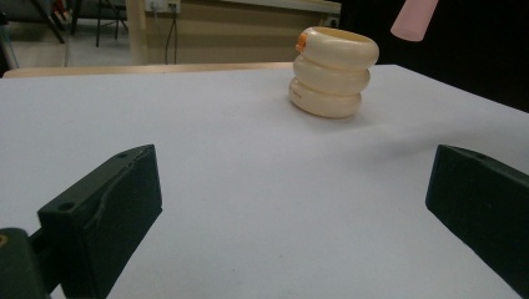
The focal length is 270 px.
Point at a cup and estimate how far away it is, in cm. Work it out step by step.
Location: (334, 74)
Edge pixels: (294, 64), (369, 82)
Apparent size = sqrt((369 - 294)**2 + (82 - 64)**2) = 77 px
Physical size ~ 10.0 cm
Distance from the camera = focal length * physical size / apparent size = 270 * 10.0 / 77 = 35.1 cm
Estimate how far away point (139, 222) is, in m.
0.079
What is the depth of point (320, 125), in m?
0.346
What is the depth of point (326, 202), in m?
0.225
